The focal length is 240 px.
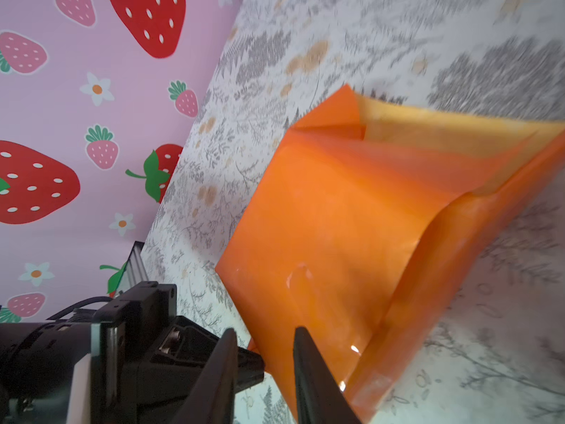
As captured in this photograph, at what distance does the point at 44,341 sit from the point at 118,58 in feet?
1.955

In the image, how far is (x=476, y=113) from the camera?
0.181 meters

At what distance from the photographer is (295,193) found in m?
0.167

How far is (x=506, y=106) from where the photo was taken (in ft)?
0.561

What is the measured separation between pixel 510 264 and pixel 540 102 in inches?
3.83

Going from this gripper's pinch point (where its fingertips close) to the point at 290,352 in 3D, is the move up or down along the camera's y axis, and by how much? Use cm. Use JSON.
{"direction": "down", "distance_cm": 2.8}

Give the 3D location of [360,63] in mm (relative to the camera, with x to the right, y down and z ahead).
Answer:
(86, -155, 268)

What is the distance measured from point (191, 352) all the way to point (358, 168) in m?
0.173

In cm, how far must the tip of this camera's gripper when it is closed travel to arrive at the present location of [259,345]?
8.0

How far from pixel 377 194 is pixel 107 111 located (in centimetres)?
65.4

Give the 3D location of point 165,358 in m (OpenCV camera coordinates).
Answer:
(-0.074, 0.086, 0.147)

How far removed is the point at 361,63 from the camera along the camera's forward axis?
267mm

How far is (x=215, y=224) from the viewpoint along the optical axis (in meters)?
0.386

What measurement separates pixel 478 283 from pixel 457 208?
82 mm

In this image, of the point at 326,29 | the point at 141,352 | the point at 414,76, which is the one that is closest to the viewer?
the point at 141,352

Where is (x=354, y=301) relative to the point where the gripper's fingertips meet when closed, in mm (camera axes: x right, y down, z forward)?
(43, -7, 26)

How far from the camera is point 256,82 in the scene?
421 mm

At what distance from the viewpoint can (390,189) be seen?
11.8 centimetres

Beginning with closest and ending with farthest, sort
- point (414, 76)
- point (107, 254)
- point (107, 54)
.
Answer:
point (414, 76)
point (107, 54)
point (107, 254)

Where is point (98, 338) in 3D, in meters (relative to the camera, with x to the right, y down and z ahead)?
(-0.106, 0.068, 0.130)

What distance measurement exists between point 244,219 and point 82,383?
14.0 cm

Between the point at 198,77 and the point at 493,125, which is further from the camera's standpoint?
the point at 198,77

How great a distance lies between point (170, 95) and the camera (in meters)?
0.603

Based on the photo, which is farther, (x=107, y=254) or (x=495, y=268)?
(x=107, y=254)

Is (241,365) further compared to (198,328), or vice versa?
(198,328)

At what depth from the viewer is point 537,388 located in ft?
0.433

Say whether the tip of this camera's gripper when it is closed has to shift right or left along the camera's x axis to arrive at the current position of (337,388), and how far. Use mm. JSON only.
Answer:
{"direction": "right", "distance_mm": 23}
